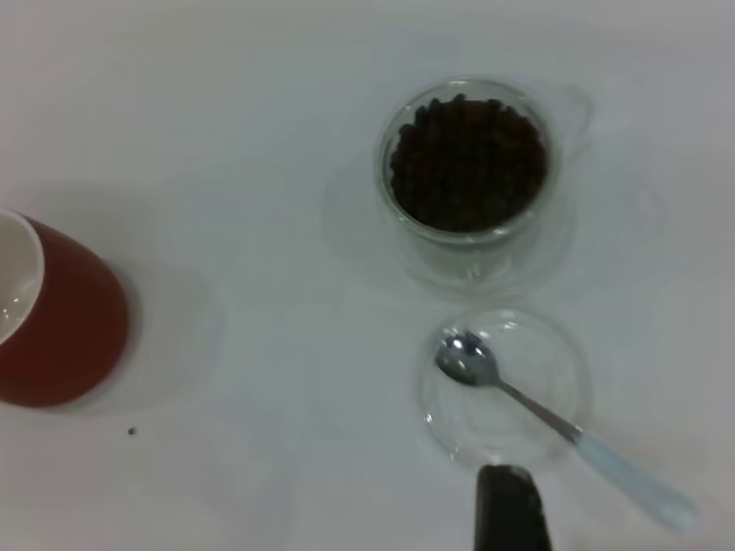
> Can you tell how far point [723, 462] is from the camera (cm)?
About 39.1 centimetres from the camera.
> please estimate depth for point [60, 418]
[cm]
I'd estimate 46.3 centimetres.
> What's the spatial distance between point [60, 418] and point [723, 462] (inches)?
It comes to 13.7 inches.
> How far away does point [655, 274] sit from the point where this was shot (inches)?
The camera is 16.9 inches from point [655, 274].
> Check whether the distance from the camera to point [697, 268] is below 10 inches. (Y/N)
N.
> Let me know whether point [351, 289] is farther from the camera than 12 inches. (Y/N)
Y.
